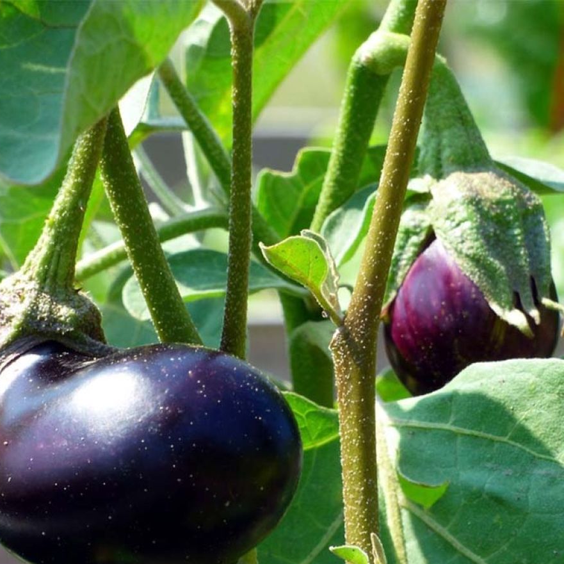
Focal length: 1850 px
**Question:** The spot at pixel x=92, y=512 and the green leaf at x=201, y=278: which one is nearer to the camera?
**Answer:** The spot at pixel x=92, y=512, I think.

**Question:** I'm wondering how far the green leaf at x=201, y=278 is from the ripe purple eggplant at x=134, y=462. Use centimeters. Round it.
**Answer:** approx 23 cm

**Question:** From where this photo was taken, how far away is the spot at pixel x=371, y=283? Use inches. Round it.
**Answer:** 25 in.

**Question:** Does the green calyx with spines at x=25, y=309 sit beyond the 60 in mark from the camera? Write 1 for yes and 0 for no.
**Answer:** 0

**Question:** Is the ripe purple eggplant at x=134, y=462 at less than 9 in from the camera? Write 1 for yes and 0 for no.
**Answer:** 0

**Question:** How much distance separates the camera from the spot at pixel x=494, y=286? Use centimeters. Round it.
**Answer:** 76 cm or so.

